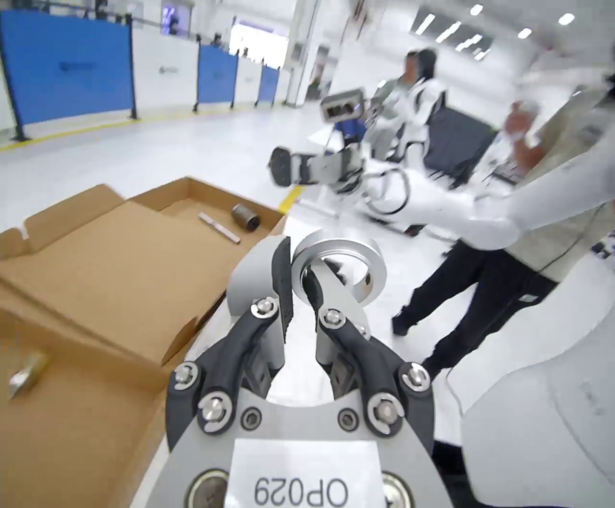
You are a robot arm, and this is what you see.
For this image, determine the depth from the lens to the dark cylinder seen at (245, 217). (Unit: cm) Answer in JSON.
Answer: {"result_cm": 61.9}
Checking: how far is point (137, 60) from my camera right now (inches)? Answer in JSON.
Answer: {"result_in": 105.6}
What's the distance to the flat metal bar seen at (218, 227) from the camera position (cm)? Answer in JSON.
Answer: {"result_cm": 61.5}
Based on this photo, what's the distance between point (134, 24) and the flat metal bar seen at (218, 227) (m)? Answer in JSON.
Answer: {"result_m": 3.628}
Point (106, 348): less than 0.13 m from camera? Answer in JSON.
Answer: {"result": false}
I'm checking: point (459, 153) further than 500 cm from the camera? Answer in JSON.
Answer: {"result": false}
